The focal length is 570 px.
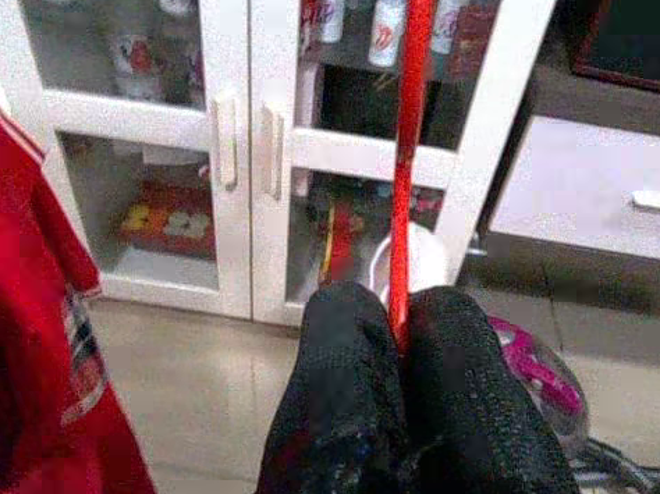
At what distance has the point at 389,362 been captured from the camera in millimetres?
69

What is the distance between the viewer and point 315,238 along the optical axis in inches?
37.28

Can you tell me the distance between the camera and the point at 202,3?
68.3 centimetres

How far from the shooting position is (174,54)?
78.9cm

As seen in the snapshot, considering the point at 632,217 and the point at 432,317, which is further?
the point at 632,217

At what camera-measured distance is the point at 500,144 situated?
75.8cm

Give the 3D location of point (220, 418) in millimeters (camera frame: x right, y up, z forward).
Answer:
(-171, -269, 880)

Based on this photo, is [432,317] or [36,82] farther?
[36,82]

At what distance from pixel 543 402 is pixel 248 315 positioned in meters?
0.516

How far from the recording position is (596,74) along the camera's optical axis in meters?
0.736

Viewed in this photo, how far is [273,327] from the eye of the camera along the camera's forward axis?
1.025 m

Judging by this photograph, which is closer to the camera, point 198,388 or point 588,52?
point 588,52

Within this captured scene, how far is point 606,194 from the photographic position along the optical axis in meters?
0.805

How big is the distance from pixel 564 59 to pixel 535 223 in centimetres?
23.7

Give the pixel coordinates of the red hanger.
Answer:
(407, 155)

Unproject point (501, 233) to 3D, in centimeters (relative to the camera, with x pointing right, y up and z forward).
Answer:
(26.6, 2.1, 86.5)

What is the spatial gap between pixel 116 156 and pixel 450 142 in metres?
0.515

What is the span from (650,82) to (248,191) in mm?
563
